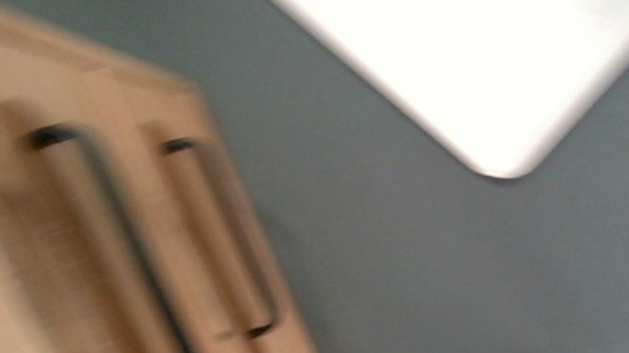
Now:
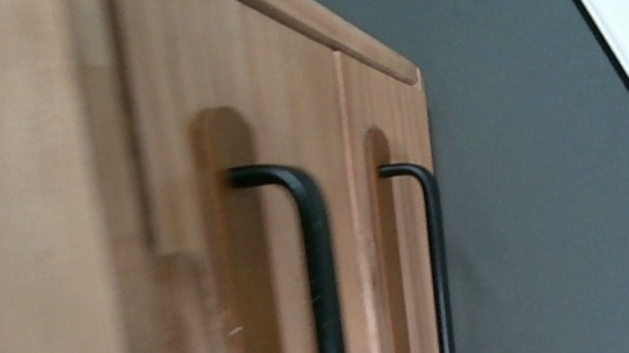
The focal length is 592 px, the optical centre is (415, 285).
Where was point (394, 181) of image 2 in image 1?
[178, 156]
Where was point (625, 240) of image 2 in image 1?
[379, 166]
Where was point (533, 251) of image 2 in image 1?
[319, 195]
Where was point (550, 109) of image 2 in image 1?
[295, 88]
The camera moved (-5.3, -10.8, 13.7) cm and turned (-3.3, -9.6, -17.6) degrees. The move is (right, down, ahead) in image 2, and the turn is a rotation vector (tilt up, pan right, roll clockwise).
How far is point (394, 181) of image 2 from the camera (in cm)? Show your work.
Same point in image 1: (178, 156)
Lens distortion: small
Without the rotation = (178, 156) rotated by (3.3, 9.6, 17.6) degrees = (335, 77)
Parallax in y = 77 - 181 = -104 px
Pixels from centre = 77 - 285 = -208 px
Depth = (focal length * move down - pixels from centre * move ahead) / parallax = (592 * (-10.8) - (-208) * 13.7) / (-104) = (-6393.6 - (-2849.6)) / (-104) = -3544 / (-104) = 34.1 cm
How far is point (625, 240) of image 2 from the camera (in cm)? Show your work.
Same point in image 1: (379, 166)
Lens distortion: small
Without the rotation = (379, 166) rotated by (3.3, 9.6, 17.6) degrees = (521, 139)
Parallax in x = 521 - 625 = -104 px
Pixels from centre = 521 - 415 = 106 px
Depth = (focal length * move right - pixels from centre * move ahead) / parallax = (592 * (-5.3) - 106 * 13.7) / (-104) = (-3137.6 - 1452.2) / (-104) = -4589.8 / (-104) = 44.1 cm
